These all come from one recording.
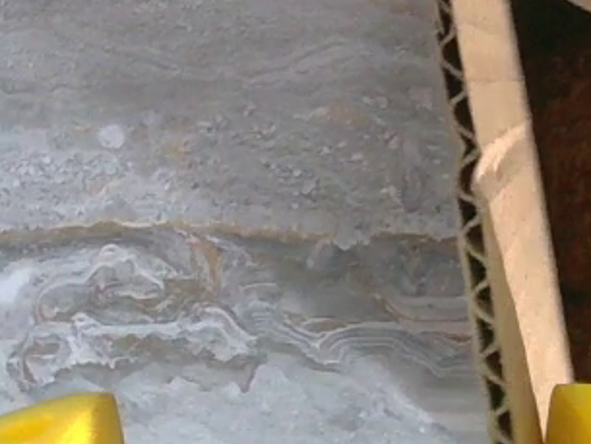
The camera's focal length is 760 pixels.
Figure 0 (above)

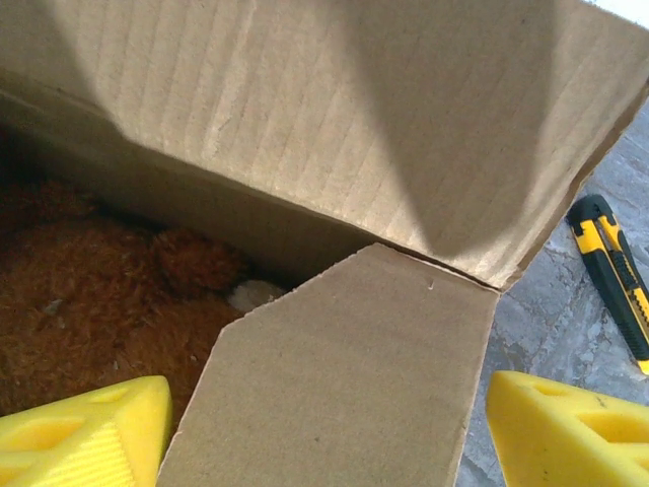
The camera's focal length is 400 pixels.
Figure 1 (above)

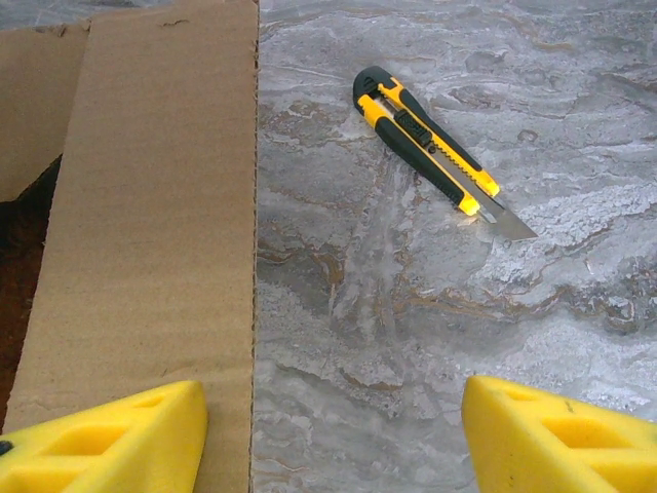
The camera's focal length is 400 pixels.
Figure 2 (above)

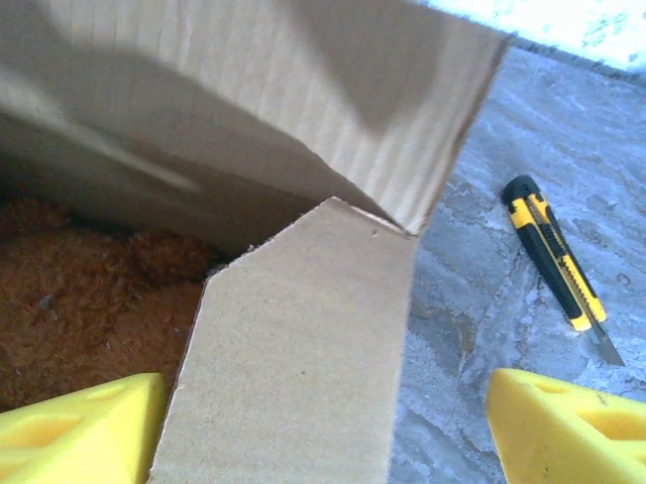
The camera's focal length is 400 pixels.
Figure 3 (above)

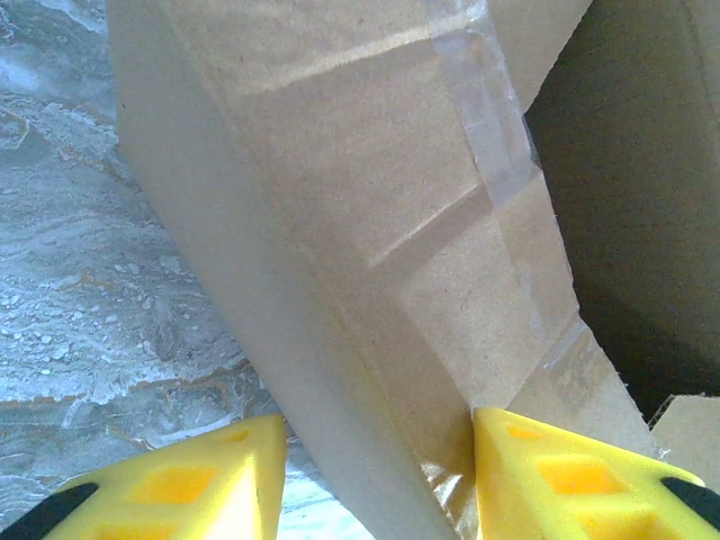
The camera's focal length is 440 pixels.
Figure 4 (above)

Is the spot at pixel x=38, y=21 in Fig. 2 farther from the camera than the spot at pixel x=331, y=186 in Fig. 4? yes
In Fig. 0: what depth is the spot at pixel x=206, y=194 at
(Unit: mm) 310 mm
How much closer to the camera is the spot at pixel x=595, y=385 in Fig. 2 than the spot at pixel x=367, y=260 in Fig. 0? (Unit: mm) 68 mm
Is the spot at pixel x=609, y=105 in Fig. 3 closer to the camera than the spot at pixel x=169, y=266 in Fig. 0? no
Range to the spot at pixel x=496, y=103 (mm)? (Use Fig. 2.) 314 mm
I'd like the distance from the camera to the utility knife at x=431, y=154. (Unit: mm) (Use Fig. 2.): 293 mm
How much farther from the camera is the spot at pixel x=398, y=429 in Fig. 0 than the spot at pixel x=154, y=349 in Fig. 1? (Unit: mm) 163 mm
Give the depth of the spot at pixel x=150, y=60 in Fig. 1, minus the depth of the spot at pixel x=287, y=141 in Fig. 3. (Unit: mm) -32 mm
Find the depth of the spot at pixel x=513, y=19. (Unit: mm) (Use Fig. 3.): 456 mm
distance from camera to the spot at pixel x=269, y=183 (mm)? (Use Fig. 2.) 309 mm
